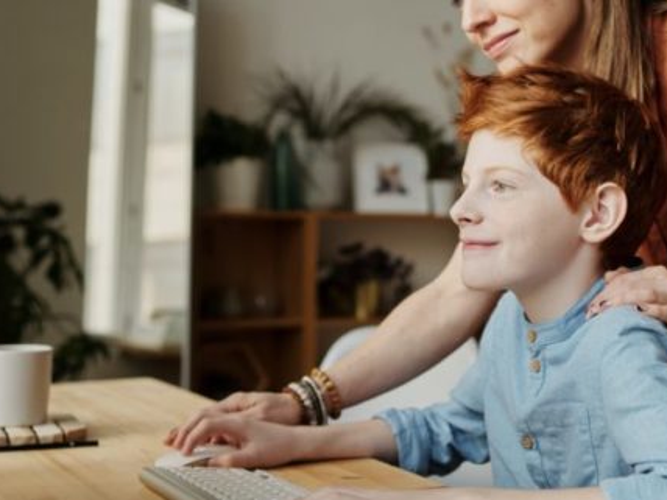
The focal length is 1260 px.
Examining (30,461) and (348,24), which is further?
(348,24)

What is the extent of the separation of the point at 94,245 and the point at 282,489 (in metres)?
3.21

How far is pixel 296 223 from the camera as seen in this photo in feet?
15.7

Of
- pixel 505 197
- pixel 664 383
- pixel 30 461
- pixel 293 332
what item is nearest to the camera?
pixel 664 383

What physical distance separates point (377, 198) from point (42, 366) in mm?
3404

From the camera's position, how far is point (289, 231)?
4.83m

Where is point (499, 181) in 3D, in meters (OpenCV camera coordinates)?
(0.14, -0.06, 1.09)

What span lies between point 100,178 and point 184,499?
3277 mm

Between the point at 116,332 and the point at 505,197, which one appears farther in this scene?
the point at 116,332

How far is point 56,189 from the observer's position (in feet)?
13.5

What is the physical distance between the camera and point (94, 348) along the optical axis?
4172mm

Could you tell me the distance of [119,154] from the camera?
4256mm

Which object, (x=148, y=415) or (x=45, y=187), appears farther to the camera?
(x=45, y=187)

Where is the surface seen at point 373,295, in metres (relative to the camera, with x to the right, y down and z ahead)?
(0.15, 0.17, 4.81)

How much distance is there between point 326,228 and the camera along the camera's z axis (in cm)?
497

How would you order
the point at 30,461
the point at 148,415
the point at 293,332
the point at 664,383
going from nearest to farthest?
the point at 664,383 < the point at 30,461 < the point at 148,415 < the point at 293,332

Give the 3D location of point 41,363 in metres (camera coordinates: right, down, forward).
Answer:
(-0.33, 0.13, 1.48)

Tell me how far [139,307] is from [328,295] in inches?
31.7

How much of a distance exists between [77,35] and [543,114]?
3.28m

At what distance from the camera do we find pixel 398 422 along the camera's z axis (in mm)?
1340

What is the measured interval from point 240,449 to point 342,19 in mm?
3861

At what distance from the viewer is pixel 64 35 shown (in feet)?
13.6

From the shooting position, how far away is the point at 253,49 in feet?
15.6
